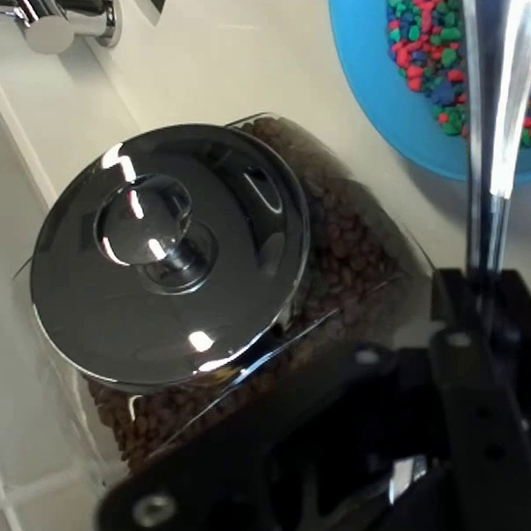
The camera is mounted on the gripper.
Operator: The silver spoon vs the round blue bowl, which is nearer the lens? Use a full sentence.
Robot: Between the silver spoon and the round blue bowl, the one that comes first in depth is the silver spoon.
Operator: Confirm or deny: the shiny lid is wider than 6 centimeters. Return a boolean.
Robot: true
